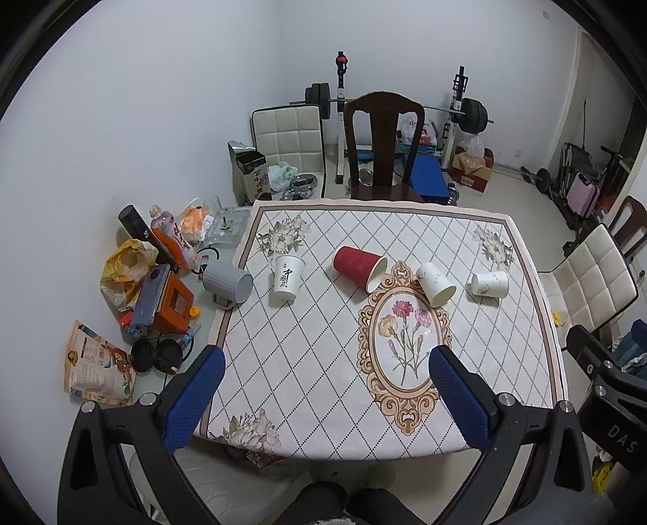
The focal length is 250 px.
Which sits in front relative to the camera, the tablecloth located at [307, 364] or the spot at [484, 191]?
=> the tablecloth located at [307, 364]
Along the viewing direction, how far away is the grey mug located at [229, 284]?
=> 0.533 m
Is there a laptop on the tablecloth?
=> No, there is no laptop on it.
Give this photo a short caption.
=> Robot grippers at a cup-strewn table
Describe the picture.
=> Two black robot grippers with blue pads face a table with a floral cloth and several cups, with chairs and a barbell rack behind it.
